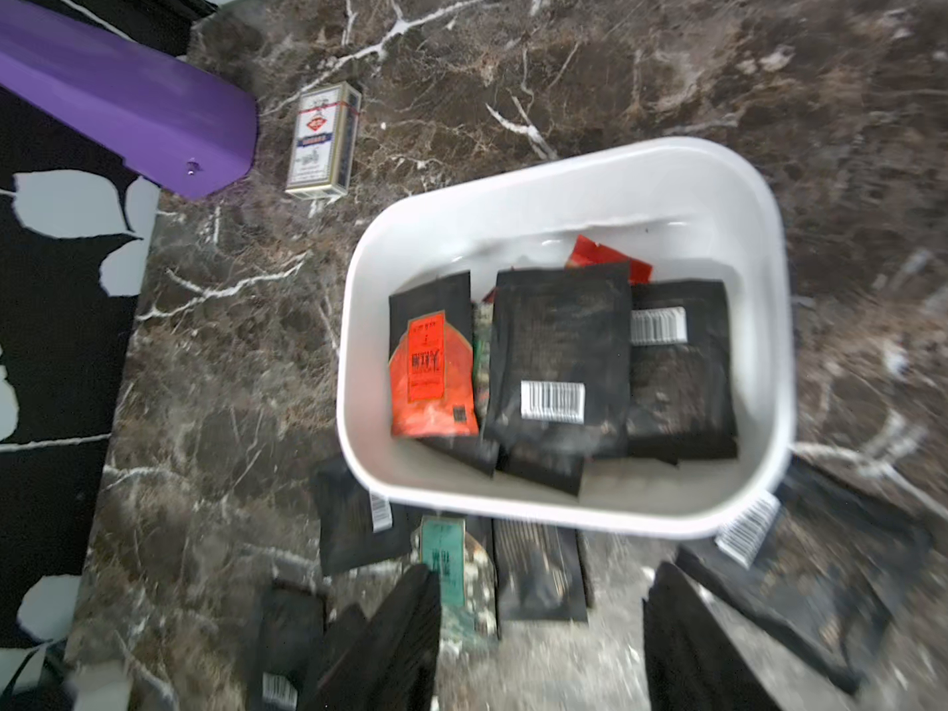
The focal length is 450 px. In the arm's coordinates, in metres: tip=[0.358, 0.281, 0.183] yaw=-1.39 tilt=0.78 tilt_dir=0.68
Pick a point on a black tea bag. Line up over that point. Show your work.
Black tea bag: at (681, 425)
Spot straight below the gripper: (662, 486)
Gap right in the picture ≈ 0.010 m
Gap up in the picture ≈ 0.029 m
Picture right, in the arm's axes = (cos(yaw), sin(yaw)) = (cos(-1.39), sin(-1.39)) = (0.180, -0.984)
Picture up, in the arm's axes = (-sin(yaw), cos(yaw)) = (0.984, 0.180)
Move = gap right × picture right + gap up × picture up = 0.010 × (0.180, -0.984) + 0.029 × (0.984, 0.180) = (0.030, -0.005) m
Goal = tip + move = (0.358, 0.281) + (0.030, -0.005) = (0.388, 0.276) m
Distance to move = √(0.030² + (-0.005)²) = 0.030 m
Already lined up (within 0.02 m)? 0.030 ≥ 0.02, so no
